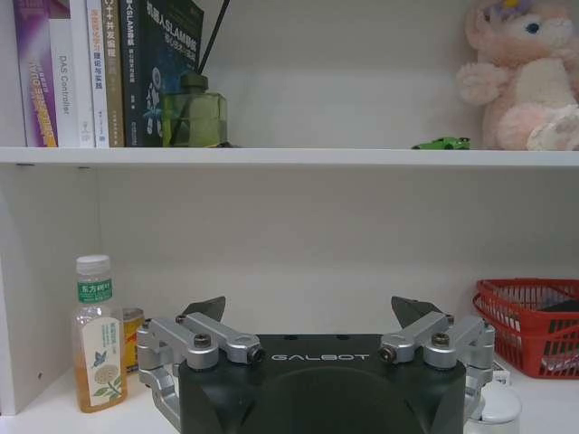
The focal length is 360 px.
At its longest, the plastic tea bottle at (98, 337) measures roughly 8.1 inches.
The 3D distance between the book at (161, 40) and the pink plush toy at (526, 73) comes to 22.1 inches.
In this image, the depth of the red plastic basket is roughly 21.3 inches.
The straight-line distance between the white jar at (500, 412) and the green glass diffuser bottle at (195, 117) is 20.4 inches.
